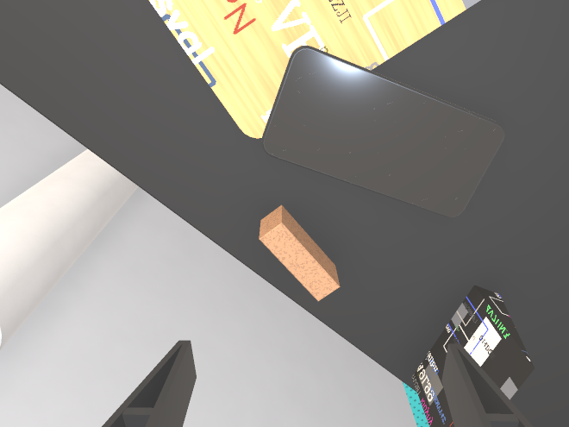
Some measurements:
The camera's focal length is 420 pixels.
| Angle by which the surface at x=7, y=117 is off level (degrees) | 90 |
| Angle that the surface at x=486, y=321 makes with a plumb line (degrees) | 0 |
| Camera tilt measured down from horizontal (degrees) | 65 |
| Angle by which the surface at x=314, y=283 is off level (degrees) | 0 |
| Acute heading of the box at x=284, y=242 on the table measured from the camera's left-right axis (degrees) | 51 |
